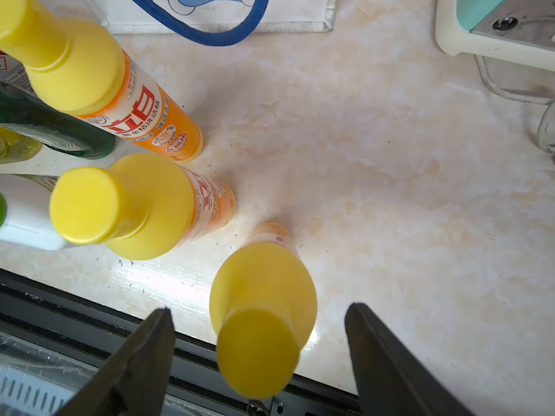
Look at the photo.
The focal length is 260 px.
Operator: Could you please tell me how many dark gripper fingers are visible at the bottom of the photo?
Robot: There are two dark gripper fingers visible.
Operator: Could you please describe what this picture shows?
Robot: The picture looks down on a pale, marbled surface with several yellow-capped bottles and other containers on the left, part of a pale device at the top right, and dark gripper fingers at the bottom.
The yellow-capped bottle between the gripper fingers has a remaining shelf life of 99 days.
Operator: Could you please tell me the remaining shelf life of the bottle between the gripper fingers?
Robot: Its remaining shelf life is 99 days.
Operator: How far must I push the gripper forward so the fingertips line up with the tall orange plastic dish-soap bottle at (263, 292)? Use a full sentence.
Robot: Projected onto the approach axis, the distance from the fingertips to the tall orange plastic dish-soap bottle at (263, 292) comes to 1.2 cm.
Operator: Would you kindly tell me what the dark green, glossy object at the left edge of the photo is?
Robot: It appears to be a dark green bottle.
